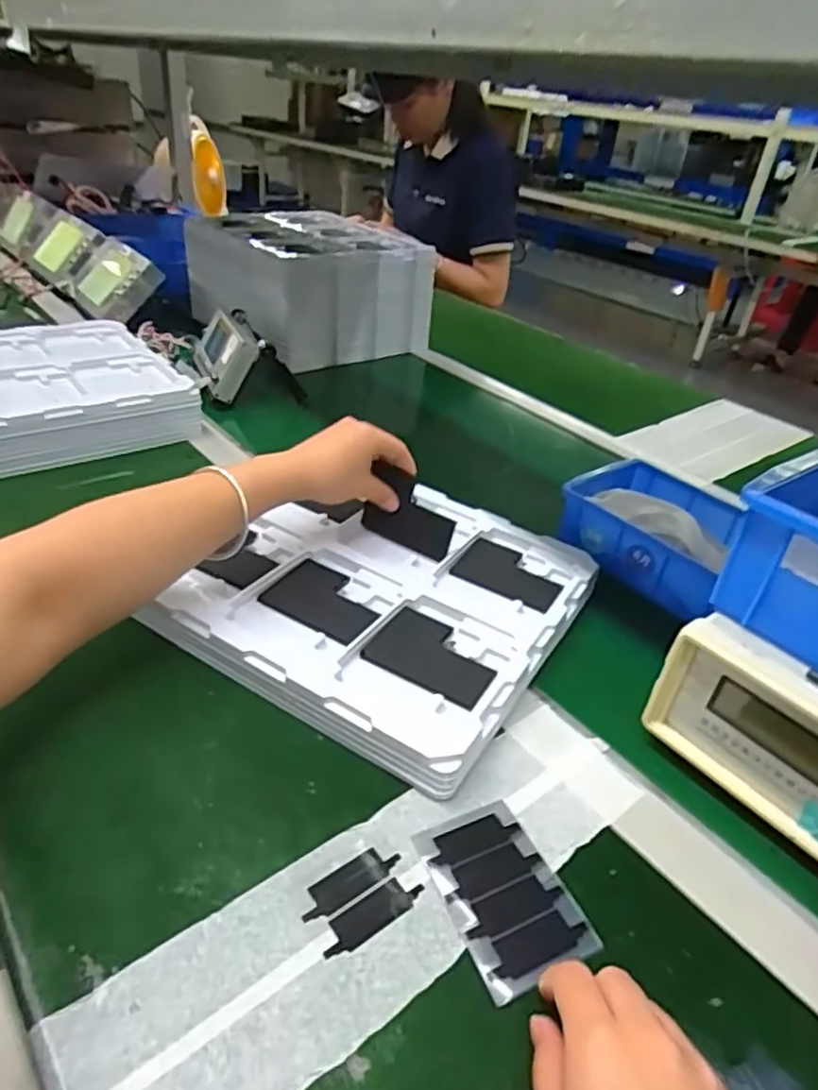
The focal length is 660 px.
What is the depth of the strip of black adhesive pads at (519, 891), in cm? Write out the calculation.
Opposite edges: (449, 821), (534, 987)
True size ≈ 10.3 cm
Size in pixels = √((534 - 449)² + (987 - 821)²) = 186 px
Distance = focal length × true size / size in pixels = 660 × 10.3 / 186 = 36.5 cm
